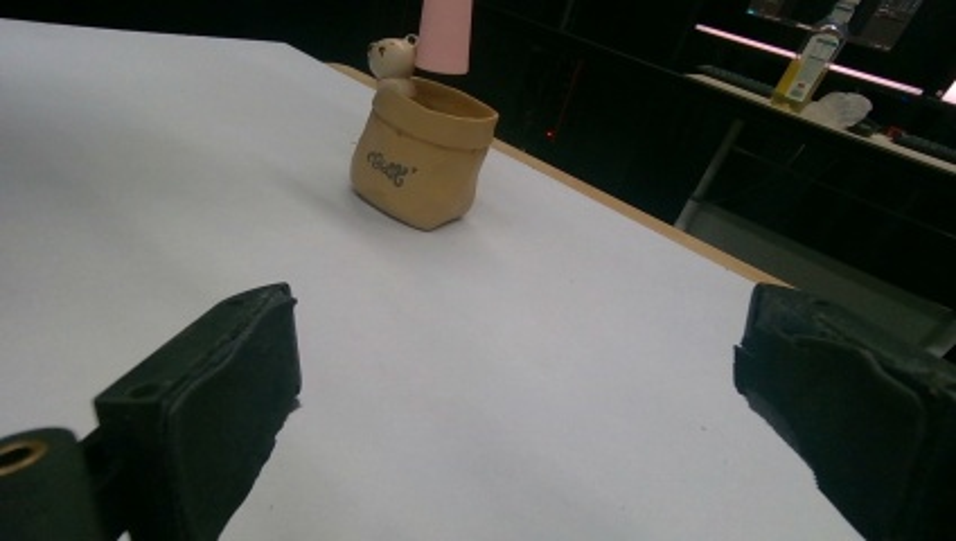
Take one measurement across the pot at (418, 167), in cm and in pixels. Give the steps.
Real size ≈ 7.9 cm
Edge pixels: (366, 125), (490, 145)
Size in the image = √((490 − 366)² + (145 − 125)²) = 126 px
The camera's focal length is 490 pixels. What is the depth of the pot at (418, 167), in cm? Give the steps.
Distance from the camera = focal length × real size ÷ size in the image = 490 × 7.9 ÷ 126 = 30.7 cm
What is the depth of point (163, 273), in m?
0.22
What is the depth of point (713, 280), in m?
0.38
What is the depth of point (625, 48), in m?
1.56
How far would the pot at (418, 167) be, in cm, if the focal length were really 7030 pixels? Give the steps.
Distance from the camera = focal length × real size ÷ size in the image = 7030 × 7.9 ÷ 126 = 440.8 cm
